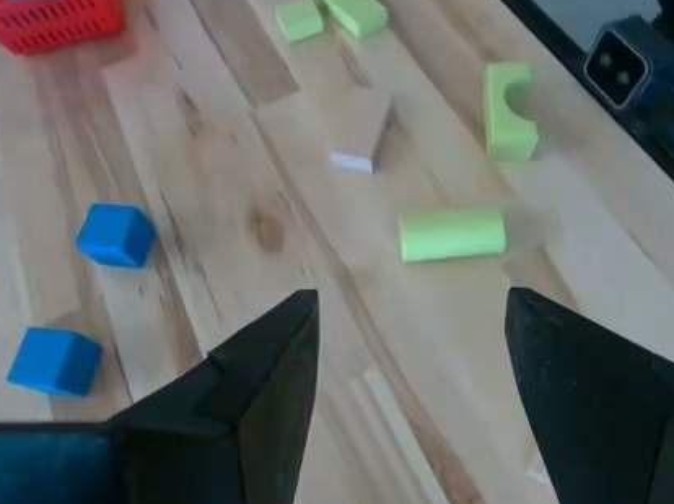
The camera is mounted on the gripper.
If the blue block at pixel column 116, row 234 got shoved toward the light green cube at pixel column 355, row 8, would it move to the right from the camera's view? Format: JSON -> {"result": "yes"}
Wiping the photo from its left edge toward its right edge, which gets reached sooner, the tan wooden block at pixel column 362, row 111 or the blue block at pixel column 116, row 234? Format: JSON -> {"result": "the blue block"}
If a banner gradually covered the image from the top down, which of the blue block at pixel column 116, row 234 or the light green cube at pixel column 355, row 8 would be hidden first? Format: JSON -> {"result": "the light green cube"}
